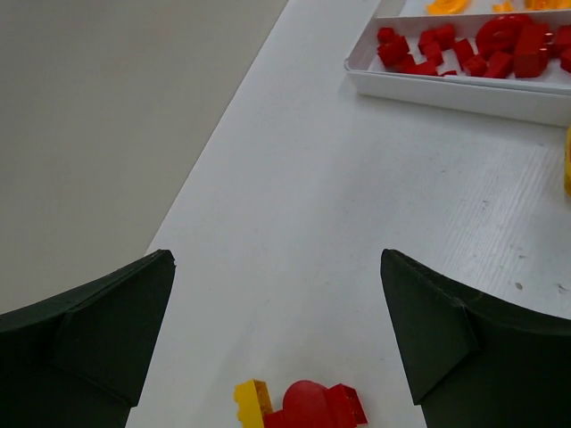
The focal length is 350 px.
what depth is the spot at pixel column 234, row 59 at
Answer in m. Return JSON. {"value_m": 0.567}
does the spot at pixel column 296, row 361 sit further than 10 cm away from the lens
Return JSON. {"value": true}
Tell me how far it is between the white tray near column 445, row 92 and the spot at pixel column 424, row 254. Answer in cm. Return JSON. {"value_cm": 16.2}
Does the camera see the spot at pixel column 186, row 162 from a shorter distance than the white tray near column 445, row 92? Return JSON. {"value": false}
